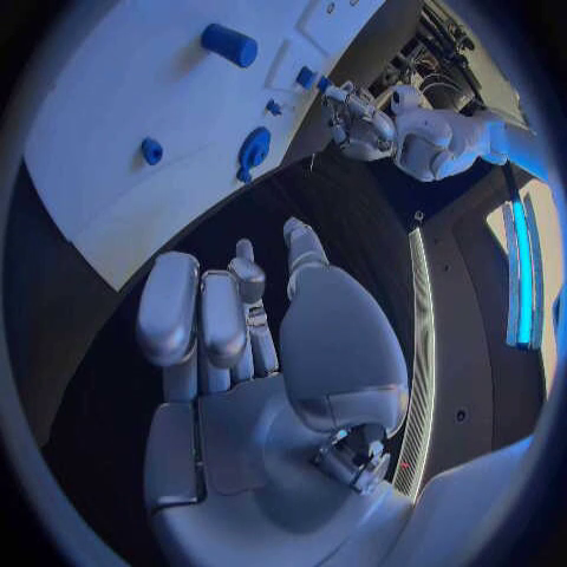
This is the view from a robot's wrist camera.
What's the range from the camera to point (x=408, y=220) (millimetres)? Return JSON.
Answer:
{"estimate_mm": 2036}
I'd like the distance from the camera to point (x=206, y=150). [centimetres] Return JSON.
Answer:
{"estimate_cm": 14.0}
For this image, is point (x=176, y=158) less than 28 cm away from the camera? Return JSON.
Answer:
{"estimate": true}
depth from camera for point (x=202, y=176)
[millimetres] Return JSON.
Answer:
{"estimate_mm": 168}
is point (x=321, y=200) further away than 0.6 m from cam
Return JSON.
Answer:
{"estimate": true}
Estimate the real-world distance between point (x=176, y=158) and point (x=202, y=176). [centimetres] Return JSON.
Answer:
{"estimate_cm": 5.7}
